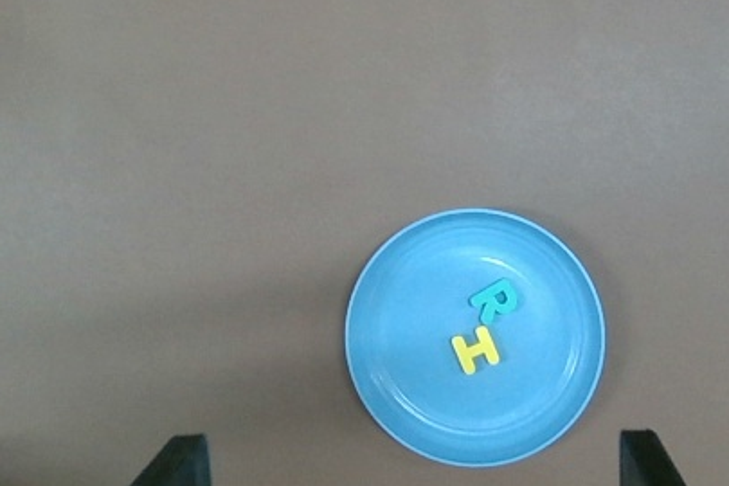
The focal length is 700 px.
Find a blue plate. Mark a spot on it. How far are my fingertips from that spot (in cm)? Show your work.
Where the fingertips would meet: at (416, 442), depth ≈ 16.4 cm
Blue plate: at (477, 330), depth ≈ 54.2 cm
Forward = object depth - fingertip depth = 54.2 - 16.4 = 37.8 cm
Right of the fingertips ≈ 2.2 cm
Down from the fingertips ≈ 5.0 cm
Total distance = √(forward² + right² + down²) = √(37.8² + 2.2² + 5.0²) = 38.2 cm
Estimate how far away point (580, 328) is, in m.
0.54
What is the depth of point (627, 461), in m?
0.14
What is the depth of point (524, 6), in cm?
55.2
